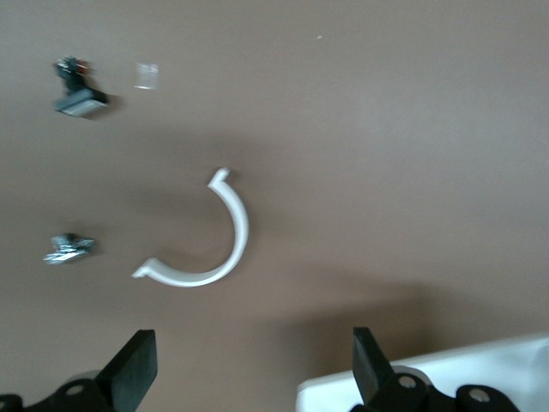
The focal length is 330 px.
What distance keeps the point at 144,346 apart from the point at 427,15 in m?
0.43

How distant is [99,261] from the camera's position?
1.556 ft

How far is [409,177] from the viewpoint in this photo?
42.5cm

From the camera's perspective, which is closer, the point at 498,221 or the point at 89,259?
the point at 498,221

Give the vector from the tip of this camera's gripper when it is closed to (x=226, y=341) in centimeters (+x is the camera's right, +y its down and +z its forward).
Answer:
(-6.6, 13.5, 33.3)

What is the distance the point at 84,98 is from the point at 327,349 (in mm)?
467

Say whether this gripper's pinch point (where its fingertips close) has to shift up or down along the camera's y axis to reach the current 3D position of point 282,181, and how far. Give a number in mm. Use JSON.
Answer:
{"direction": "up", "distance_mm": 99}

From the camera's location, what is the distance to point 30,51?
40.7 centimetres

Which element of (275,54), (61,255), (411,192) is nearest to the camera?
(275,54)

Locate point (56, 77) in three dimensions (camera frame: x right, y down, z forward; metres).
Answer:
(-0.278, -0.166, 0.414)

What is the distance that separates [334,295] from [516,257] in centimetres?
25.1

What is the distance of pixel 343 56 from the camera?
393 mm

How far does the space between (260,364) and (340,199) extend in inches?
11.04

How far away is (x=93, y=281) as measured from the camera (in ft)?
1.58

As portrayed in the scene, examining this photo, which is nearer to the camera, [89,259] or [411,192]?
[411,192]

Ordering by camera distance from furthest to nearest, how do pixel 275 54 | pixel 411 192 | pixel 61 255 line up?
1. pixel 61 255
2. pixel 411 192
3. pixel 275 54

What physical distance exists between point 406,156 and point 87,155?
16.34 inches

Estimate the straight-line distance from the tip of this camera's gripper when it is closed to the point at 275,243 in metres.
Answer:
0.29

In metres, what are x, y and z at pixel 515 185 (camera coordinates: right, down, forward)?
(0.306, -0.031, 0.422)

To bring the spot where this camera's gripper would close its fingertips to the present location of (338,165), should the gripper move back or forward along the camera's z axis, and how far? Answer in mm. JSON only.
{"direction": "forward", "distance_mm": 261}

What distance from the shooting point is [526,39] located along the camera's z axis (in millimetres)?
380

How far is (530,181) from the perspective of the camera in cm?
42.0

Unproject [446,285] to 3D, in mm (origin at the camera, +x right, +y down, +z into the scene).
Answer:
(235, 105, 459)

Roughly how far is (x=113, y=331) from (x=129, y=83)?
14.20 inches

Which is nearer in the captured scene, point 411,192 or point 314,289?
point 411,192

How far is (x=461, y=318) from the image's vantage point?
1.544 ft

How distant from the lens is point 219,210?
0.45 m
